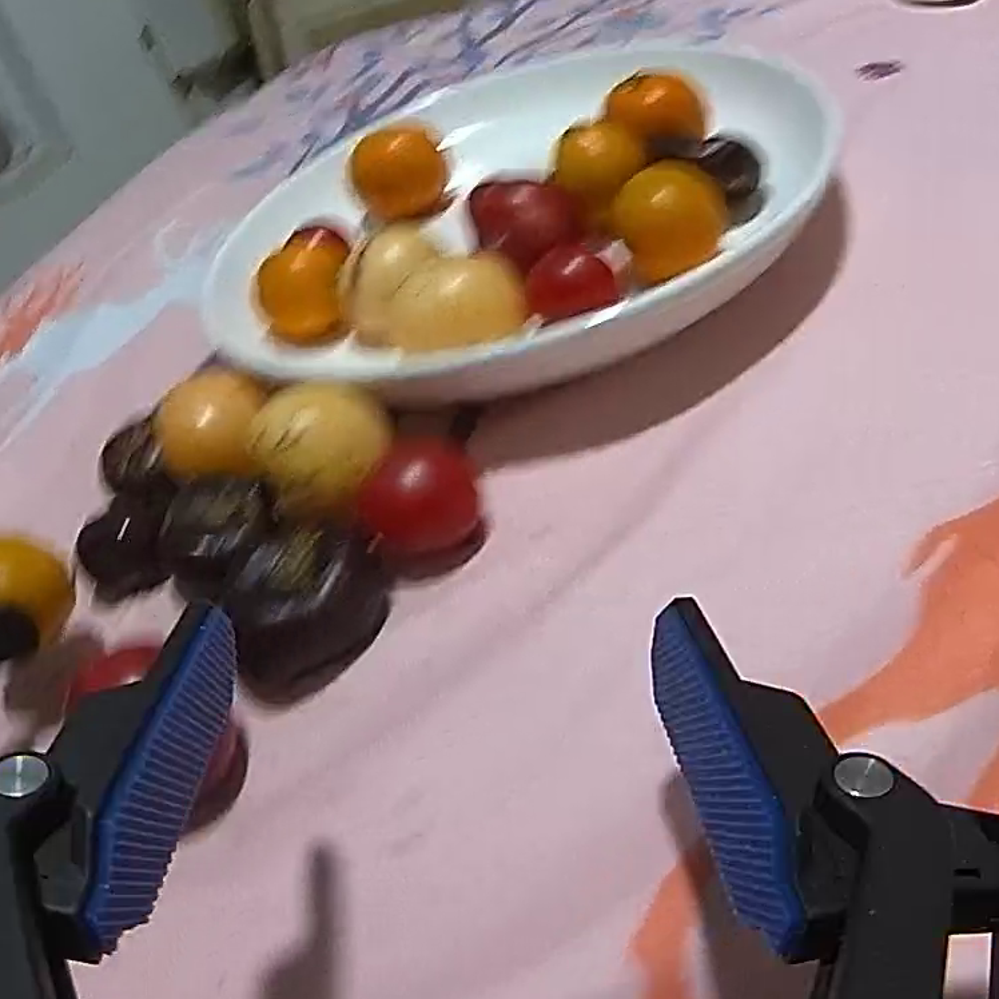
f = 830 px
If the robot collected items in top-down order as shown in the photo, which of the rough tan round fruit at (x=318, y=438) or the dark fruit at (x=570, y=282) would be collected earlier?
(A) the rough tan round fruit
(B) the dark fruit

B

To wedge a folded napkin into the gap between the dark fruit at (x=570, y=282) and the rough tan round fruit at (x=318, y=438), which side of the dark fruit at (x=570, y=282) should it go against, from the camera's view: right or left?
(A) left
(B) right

A

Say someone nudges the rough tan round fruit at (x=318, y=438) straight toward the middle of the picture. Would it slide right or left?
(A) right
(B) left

A

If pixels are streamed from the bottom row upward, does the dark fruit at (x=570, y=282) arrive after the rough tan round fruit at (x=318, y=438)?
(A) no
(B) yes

B

